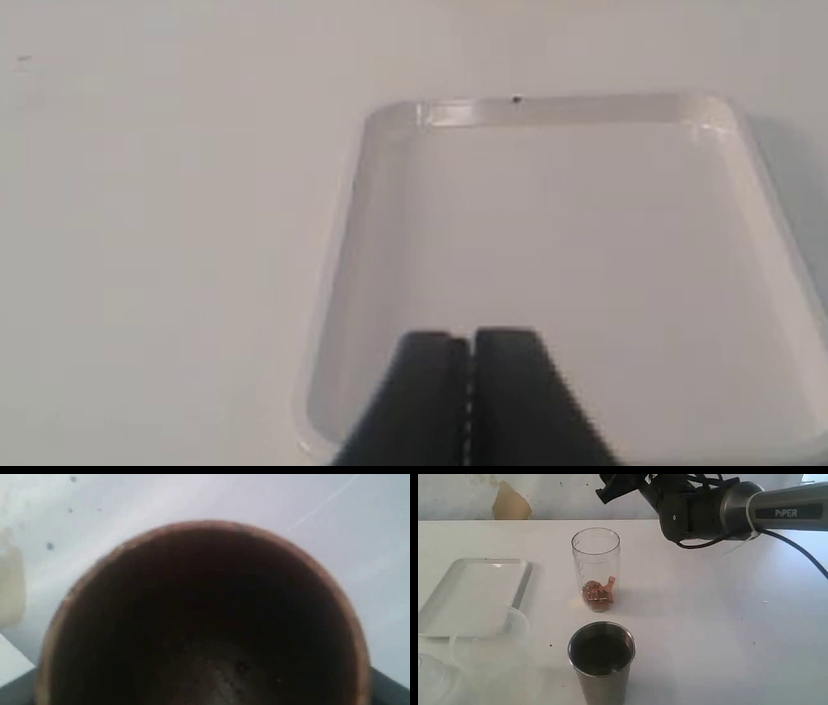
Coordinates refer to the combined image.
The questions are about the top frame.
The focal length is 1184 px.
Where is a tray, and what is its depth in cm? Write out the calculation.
Pixel: (585, 243)
Edge pixels: (327, 282), (809, 282)
Size in pixels = 809 - 327 = 482 px
True size ≈ 17.3 cm
Depth = focal length * true size / size in pixels = 1184 * 17.3 / 482 = 42.5 cm
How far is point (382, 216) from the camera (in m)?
0.493
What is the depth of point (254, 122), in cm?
56.8
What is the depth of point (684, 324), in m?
0.422
